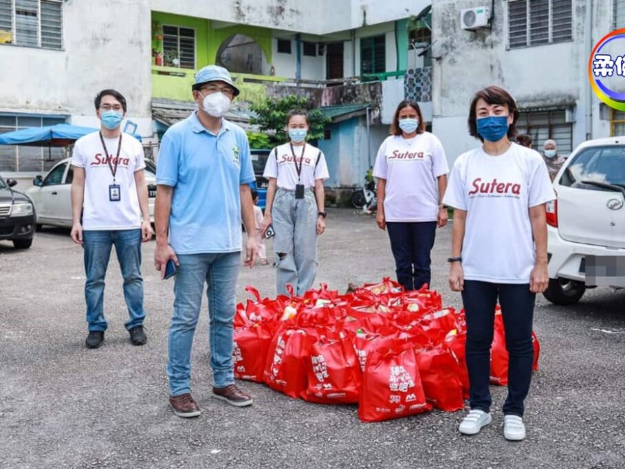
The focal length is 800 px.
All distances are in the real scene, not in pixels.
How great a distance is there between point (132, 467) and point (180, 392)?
0.81 m

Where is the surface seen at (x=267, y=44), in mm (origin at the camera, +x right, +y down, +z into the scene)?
(-1523, -6483, 27403)

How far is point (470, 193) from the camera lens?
417cm

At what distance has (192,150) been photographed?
4.53m

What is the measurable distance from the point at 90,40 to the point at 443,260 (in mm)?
13771

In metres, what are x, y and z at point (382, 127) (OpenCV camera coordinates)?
(2.21, -3.37, 25.30)

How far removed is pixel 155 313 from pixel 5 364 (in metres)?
1.90

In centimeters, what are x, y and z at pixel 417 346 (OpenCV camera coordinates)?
(62, 66, 469)

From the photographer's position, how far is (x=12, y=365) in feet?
18.8

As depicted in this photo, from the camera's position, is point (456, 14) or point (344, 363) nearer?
point (344, 363)

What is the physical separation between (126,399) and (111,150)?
2.20m

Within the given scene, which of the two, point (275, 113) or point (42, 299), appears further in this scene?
point (275, 113)

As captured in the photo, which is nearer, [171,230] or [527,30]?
[171,230]

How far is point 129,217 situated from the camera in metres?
6.22

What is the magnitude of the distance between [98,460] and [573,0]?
1699 cm

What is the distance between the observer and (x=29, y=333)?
6812 mm

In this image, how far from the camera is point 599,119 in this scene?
17667 mm

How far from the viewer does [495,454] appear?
390 cm

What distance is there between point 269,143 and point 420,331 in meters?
17.6

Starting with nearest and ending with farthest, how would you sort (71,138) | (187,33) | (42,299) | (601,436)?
(601,436) → (42,299) → (71,138) → (187,33)

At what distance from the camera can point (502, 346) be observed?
5040 millimetres

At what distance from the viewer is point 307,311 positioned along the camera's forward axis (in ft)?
17.2

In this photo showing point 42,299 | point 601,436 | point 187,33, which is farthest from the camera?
point 187,33
